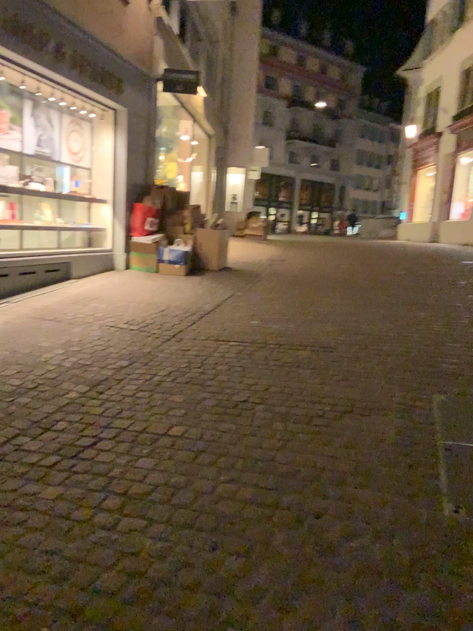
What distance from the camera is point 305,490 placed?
222 cm

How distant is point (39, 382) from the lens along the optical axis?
346 centimetres

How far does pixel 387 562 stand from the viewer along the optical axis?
1787mm

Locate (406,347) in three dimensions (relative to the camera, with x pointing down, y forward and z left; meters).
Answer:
(0.30, 4.09, -1.33)

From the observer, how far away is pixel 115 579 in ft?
5.71

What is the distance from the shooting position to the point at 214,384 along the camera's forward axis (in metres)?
3.43

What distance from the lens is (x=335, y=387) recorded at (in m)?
3.35

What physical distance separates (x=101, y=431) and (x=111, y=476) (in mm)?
466

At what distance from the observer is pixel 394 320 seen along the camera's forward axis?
193 inches

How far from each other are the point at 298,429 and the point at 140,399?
3.33ft

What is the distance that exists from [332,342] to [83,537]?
2.74 meters

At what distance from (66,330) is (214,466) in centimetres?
254

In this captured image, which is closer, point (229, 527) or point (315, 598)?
point (315, 598)

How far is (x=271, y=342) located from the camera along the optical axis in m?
4.30

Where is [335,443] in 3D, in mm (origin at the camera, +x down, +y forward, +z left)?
(673, 2613, -496)

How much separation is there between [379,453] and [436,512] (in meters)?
0.48

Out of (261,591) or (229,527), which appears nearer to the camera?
(261,591)

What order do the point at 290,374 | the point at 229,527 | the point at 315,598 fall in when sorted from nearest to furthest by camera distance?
1. the point at 315,598
2. the point at 229,527
3. the point at 290,374

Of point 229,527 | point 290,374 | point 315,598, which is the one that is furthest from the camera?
point 290,374

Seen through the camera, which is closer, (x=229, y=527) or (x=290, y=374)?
(x=229, y=527)

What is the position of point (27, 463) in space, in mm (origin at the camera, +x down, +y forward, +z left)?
(739, 2506, 996)

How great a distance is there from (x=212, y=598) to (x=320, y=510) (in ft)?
2.02

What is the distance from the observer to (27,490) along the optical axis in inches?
89.6
